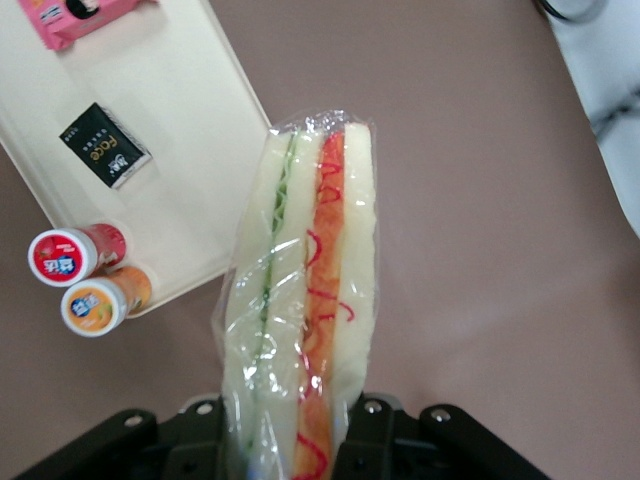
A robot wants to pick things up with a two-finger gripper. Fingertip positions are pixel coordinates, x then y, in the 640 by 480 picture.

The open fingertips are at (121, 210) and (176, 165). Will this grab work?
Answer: No

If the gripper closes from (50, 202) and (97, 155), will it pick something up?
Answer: No

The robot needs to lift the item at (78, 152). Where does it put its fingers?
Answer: [[87, 171], [135, 123]]

